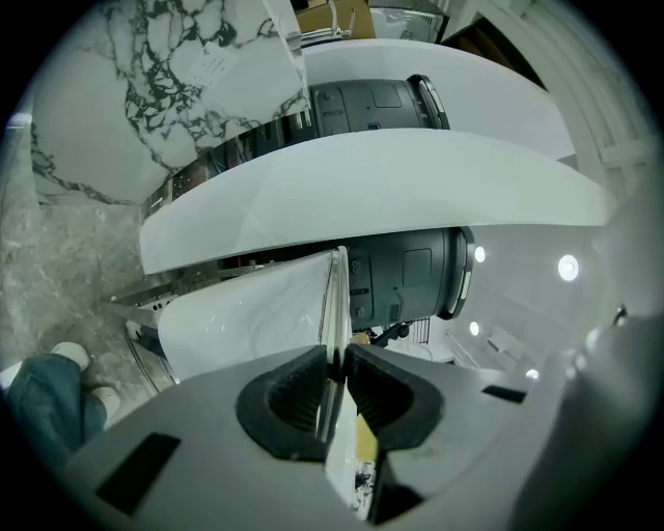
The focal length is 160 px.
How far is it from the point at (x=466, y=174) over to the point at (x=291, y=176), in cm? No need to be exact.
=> 37 cm
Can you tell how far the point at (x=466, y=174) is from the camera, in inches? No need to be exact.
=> 9 in
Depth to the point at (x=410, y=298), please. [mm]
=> 641 mm
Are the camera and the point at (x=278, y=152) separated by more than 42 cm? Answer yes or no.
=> no
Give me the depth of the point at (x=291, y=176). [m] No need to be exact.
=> 0.29 m
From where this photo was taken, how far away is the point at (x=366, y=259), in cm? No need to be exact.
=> 59 cm
